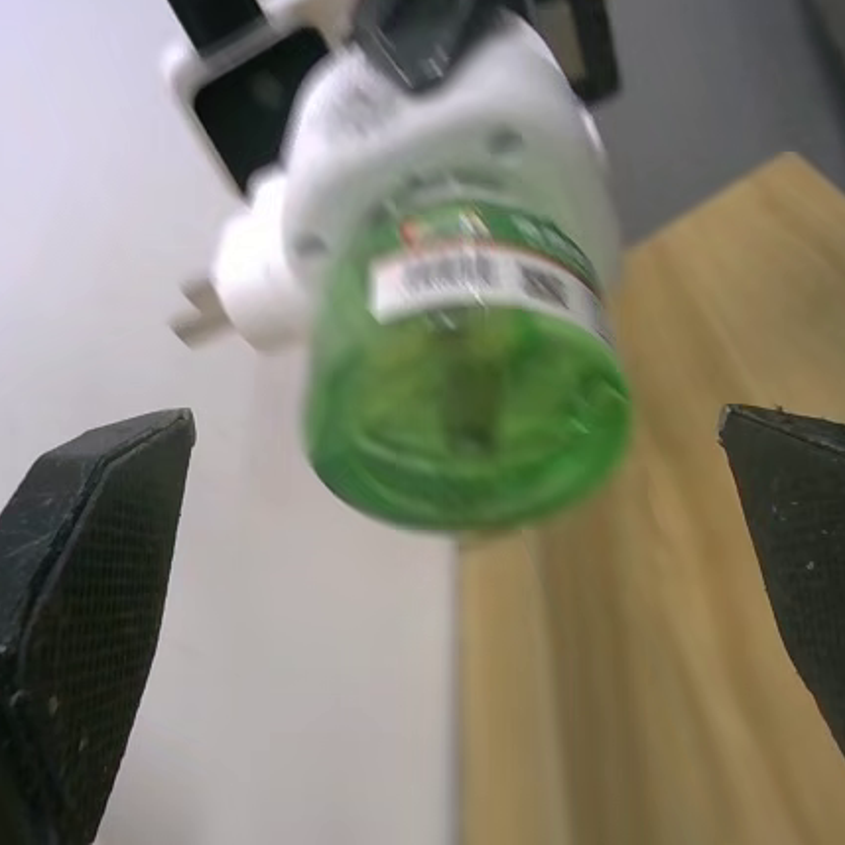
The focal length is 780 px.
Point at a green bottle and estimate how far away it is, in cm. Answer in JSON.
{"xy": [428, 312], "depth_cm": 9.3}
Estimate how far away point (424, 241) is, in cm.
10.3
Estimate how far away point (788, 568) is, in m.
0.087
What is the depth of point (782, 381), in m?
0.417
